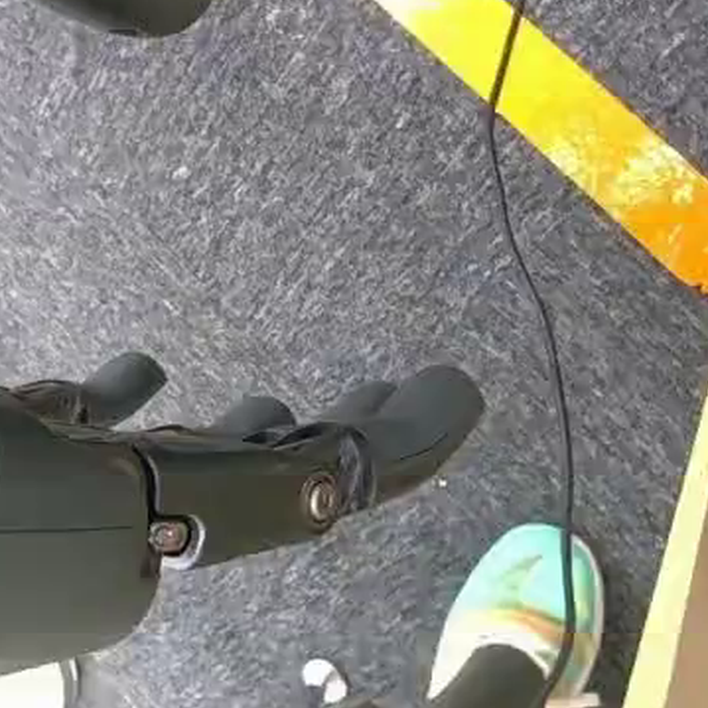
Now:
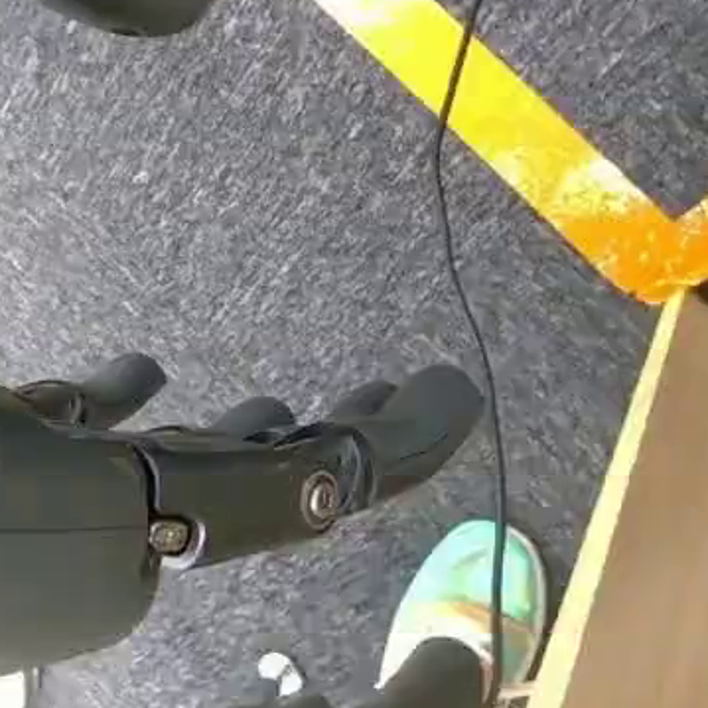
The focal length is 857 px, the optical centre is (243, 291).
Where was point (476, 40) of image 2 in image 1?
[528, 23]
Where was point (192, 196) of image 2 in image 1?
[232, 191]
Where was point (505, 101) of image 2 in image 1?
[560, 86]
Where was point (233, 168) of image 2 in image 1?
[276, 162]
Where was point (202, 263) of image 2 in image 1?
[243, 259]
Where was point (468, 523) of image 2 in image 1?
[522, 527]
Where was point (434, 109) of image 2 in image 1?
[484, 96]
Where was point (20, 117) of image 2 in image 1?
[58, 114]
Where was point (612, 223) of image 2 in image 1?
[675, 213]
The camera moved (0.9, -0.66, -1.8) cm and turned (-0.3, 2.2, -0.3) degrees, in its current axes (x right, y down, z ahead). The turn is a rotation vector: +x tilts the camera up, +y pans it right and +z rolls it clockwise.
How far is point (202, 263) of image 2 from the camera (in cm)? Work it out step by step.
Same point in image 1: (243, 259)
Lens distortion: small
Corrected for the turn = (243, 259) rotated by (0.3, -2.2, 0.3) degrees = (210, 254)
Disparity in y = 254 - 263 = -9 px, too small to triangulate
Estimated depth ≈ 81.1 cm
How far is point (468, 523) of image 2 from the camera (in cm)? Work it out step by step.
Same point in image 1: (522, 527)
Lens distortion: small
Corrected for the turn = (522, 527) rotated by (0.3, -2.2, 0.3) degrees = (484, 521)
Disparity in x = 484 - 468 = 16 px
Pixels from centre = 484 - 243 = 241 px
Depth = (focal length × move right - pixels from centre × move ahead) / disparity = (857 × 0.9 - 241 × (-1.8)) / 16 = (771.3 - (-433.8)) / 16 = 1205.1 / 16 = 75.3 cm
